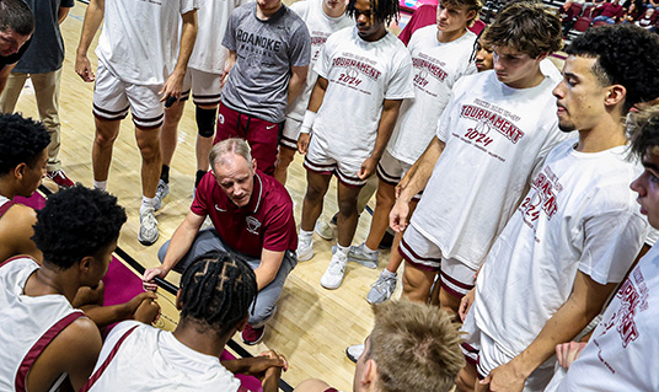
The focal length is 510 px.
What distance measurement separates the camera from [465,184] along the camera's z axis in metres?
2.39

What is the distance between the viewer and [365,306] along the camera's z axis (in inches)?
133

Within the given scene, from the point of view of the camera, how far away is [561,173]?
6.04 ft

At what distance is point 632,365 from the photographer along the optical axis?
46.7 inches

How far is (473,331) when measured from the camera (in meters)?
2.19

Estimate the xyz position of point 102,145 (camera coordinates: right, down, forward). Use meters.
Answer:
(-1.62, -0.36, 3.60)

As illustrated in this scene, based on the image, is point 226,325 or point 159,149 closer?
point 226,325

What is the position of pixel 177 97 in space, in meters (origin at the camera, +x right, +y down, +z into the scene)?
(-1.10, -0.71, 3.64)

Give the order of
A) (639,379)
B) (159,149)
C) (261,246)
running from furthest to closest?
(159,149) → (261,246) → (639,379)

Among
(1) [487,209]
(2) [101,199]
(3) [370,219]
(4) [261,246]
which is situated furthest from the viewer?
(3) [370,219]

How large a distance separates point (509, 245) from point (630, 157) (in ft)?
2.29

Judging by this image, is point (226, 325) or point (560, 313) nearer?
point (226, 325)

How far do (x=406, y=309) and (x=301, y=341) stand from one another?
173 centimetres

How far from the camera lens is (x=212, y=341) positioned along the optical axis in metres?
1.45

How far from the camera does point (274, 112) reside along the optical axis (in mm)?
3478

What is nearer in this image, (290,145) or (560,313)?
(560,313)

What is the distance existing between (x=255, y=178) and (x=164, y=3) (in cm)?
152

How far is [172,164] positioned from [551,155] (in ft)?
11.7

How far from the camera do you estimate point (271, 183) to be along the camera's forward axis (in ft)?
9.01

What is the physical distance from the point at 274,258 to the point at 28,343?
1372mm

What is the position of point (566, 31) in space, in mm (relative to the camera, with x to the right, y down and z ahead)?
(5619, -3917, 12205)

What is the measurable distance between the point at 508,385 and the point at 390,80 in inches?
77.2

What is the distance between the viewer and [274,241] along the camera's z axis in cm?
266
